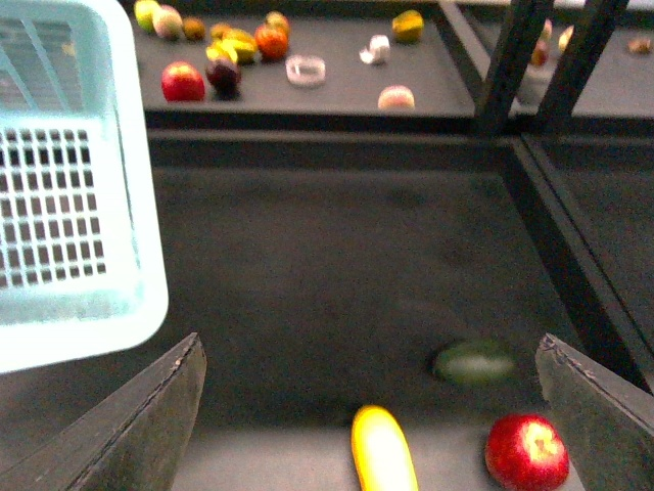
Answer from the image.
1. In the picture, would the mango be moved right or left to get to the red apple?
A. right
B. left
A
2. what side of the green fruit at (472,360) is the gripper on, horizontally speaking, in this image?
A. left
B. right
A
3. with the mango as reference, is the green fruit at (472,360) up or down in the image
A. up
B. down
A
